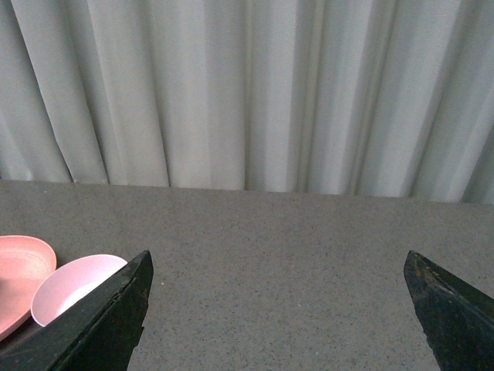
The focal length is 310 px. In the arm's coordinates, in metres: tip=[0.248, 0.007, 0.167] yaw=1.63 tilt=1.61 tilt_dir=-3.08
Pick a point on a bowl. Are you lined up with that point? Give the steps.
Bowl: pixel (73, 282)
Going straight down, the gripper lands: below the picture
Error right in the picture ≈ -0.261 m
Error up in the picture ≈ 0.242 m
Picture right, in the arm's axes = (cos(yaw), sin(yaw)) = (cos(1.63), sin(1.63)) = (-0.059, 0.998)
Picture up, in the arm's axes = (-sin(yaw), cos(yaw)) = (-0.998, -0.059)
Move = error right · picture right + error up · picture up = -0.261 · (-0.059, 0.998) + 0.242 · (-0.998, -0.059) = (-0.226, -0.275) m
Target = tip + move = (0.248, 0.007) + (-0.226, -0.275) = (0.022, -0.268) m
Length of the move = √((-0.226)² + (-0.275)²) = 0.356 m
Lined up (within 0.02 m)? 0.356 ≥ 0.02, so no
